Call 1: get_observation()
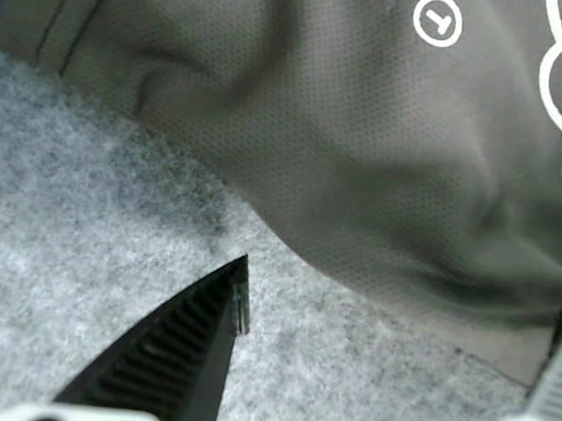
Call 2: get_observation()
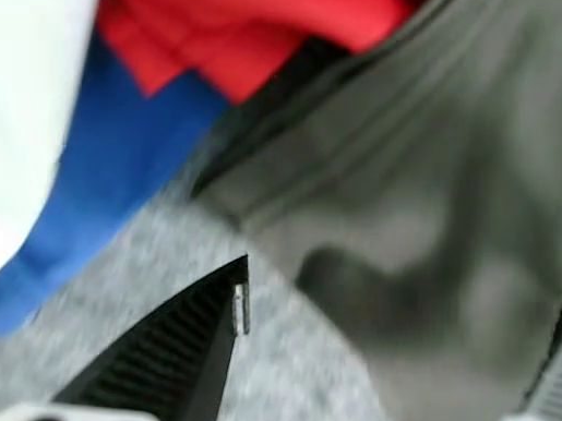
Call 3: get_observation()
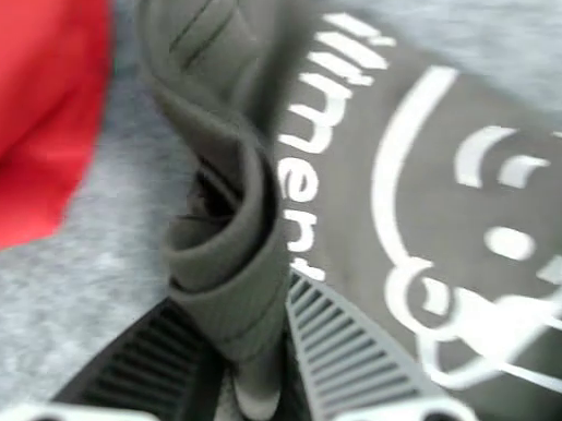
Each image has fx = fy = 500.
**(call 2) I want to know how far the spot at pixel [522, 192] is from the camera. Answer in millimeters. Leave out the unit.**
117

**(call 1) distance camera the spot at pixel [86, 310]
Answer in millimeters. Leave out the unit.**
128

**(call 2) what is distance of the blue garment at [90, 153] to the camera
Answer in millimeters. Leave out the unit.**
113

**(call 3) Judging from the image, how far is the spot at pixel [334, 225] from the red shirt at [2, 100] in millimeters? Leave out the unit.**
101

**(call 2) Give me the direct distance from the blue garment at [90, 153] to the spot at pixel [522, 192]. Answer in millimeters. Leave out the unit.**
100

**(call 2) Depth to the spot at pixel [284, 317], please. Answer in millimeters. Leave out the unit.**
134

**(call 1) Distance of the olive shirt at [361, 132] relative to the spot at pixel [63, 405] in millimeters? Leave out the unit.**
78

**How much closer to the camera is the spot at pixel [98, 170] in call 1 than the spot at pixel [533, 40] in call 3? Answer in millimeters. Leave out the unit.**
31

